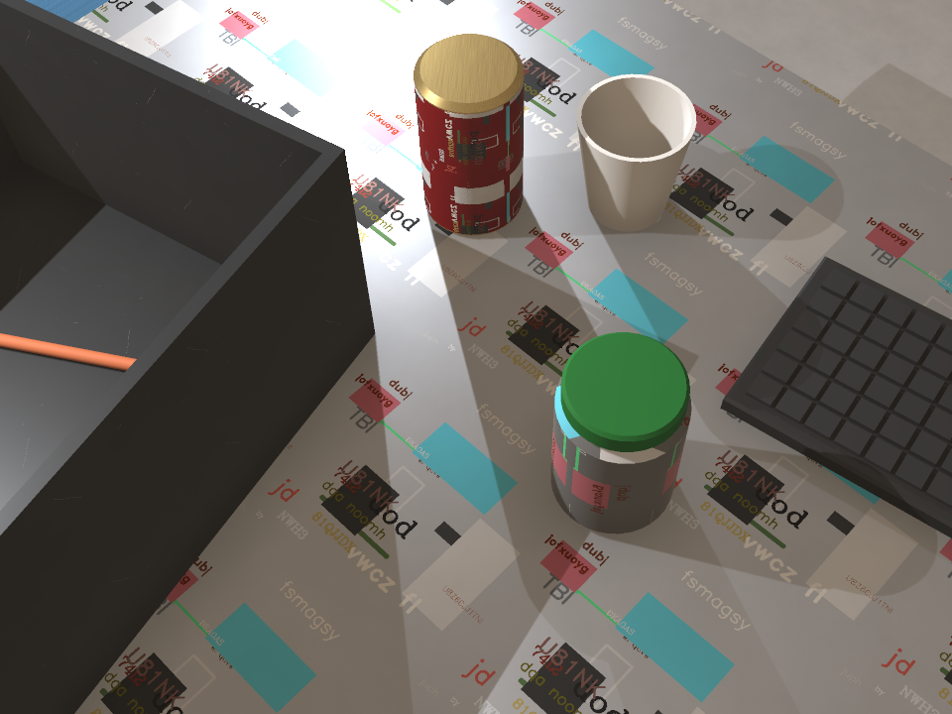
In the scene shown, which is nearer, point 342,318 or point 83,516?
point 83,516

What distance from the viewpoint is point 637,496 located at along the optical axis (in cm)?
66.1

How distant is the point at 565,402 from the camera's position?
627mm

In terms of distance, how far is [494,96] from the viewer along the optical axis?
0.724m

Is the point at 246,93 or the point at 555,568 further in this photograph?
the point at 246,93

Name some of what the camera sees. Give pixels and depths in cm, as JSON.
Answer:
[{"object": "cup", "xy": [633, 132], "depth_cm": 82.0}]

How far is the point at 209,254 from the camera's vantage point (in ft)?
2.658

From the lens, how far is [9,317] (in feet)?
2.602

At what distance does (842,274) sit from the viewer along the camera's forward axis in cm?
77.8

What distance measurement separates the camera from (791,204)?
2.728 ft

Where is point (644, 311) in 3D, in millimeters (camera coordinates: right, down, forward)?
(106, -29, 787)

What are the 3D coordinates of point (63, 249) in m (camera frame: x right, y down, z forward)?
(-0.272, -0.071, 0.822)

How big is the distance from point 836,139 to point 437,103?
0.998 ft

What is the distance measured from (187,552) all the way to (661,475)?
0.264 m

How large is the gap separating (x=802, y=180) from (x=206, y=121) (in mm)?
403

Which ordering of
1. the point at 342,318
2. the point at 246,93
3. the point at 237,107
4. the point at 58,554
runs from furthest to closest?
1. the point at 246,93
2. the point at 342,318
3. the point at 237,107
4. the point at 58,554

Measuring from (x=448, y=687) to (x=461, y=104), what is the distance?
1.076 feet

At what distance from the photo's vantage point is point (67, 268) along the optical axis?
81.4cm
